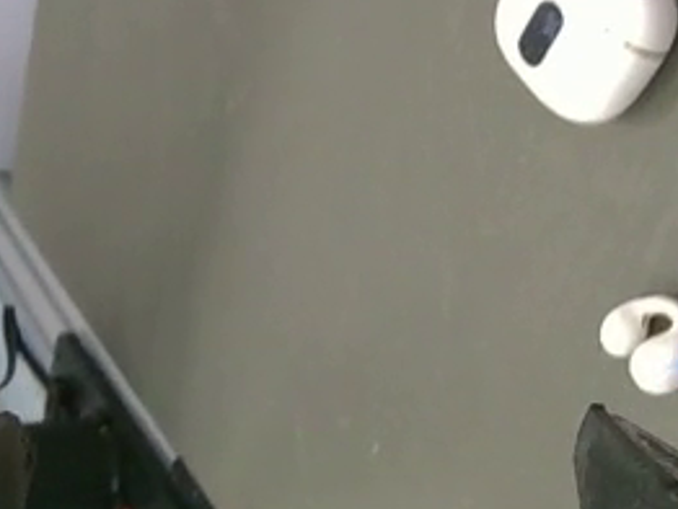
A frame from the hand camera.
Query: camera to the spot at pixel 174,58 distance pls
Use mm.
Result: 511 millimeters or so.
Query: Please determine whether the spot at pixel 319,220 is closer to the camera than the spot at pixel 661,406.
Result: No.
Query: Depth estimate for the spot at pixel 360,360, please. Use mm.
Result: Approximately 386 millimeters.
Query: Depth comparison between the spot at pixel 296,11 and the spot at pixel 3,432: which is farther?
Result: The spot at pixel 296,11 is further.
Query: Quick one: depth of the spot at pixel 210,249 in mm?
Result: Approximately 483 millimeters.
